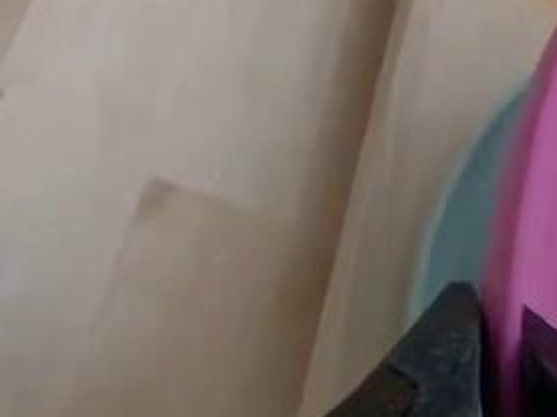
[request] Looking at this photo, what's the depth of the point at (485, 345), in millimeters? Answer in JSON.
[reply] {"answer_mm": 88}
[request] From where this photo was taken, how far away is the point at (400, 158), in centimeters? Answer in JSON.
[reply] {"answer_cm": 18.1}
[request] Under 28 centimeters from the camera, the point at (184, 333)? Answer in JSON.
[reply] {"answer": true}
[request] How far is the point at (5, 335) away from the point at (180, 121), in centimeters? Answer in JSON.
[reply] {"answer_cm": 7.5}
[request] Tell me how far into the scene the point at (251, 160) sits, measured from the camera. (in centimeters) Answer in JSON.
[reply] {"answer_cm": 21.5}
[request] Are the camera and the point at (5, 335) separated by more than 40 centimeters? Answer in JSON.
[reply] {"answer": false}
